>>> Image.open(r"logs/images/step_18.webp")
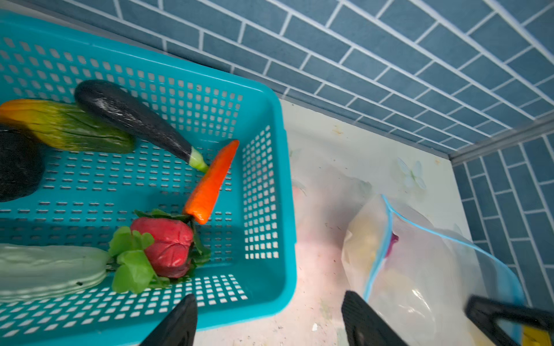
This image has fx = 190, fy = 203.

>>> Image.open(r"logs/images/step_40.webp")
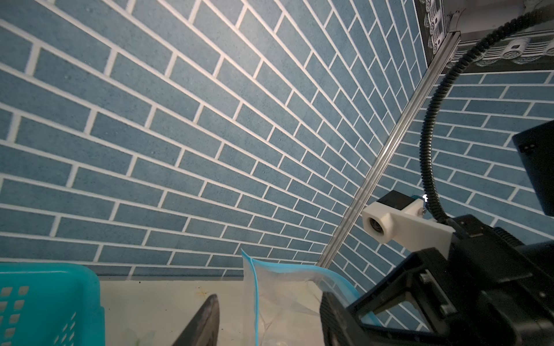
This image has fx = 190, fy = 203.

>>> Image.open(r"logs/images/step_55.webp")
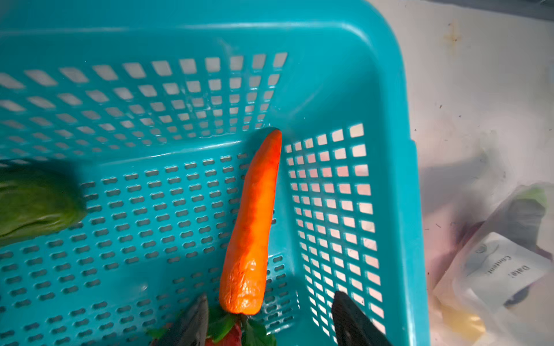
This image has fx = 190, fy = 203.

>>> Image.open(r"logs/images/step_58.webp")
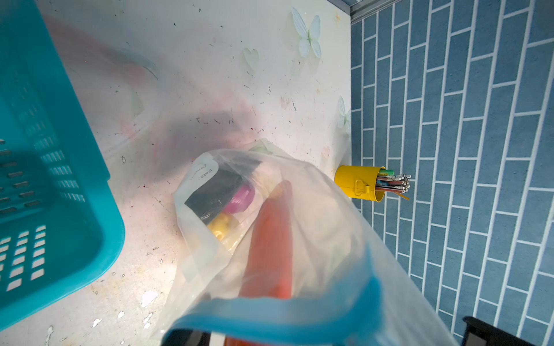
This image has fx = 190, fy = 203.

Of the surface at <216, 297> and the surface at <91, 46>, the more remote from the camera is the surface at <91, 46>.
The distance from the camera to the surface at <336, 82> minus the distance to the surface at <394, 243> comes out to -15.5 cm.
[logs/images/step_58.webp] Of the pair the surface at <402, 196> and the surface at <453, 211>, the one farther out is the surface at <402, 196>.
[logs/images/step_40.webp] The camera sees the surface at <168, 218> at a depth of 39.0 cm.
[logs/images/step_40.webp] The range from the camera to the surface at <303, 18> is 37.7 cm.
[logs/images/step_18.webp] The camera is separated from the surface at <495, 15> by 29.4 cm.
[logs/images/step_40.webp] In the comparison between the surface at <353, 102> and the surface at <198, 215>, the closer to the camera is the surface at <198, 215>.
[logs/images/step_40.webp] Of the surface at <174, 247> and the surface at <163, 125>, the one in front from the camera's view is the surface at <163, 125>.
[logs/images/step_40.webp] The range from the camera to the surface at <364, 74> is 52.1 cm.
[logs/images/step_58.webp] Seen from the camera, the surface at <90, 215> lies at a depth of 14.7 cm.
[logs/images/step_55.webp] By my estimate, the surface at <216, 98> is 11.1 cm from the camera.
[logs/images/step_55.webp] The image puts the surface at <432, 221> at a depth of 24.6 cm.
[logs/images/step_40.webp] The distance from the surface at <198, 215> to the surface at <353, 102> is 49.4 cm.
